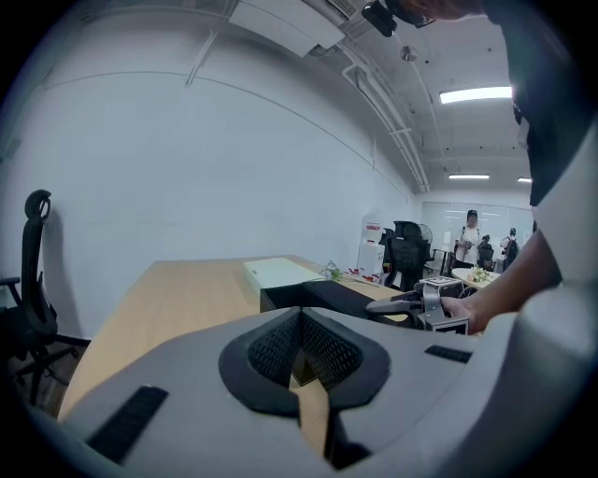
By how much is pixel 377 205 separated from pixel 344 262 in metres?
1.185

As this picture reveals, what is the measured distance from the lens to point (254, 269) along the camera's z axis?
56.5 centimetres

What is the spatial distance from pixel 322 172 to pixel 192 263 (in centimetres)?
139.7

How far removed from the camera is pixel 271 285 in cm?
42.8

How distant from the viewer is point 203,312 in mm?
318

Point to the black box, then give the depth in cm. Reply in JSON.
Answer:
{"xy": [318, 298], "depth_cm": 32.1}

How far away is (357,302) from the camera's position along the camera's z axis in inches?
11.10

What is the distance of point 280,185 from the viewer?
113.2cm

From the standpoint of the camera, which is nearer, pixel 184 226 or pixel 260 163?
pixel 184 226

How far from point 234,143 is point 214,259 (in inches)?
33.24

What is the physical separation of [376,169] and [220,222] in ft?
7.998

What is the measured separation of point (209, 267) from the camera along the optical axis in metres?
0.682

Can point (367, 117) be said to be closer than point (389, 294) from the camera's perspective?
No

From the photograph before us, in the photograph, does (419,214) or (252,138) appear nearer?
(252,138)

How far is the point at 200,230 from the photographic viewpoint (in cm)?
81.5

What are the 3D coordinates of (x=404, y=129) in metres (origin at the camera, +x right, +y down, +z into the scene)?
(1.617, -1.698, 1.552)

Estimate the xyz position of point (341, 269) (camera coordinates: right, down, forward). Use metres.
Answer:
(0.550, 0.405, 1.788)

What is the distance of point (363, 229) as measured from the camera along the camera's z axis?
77.30 inches
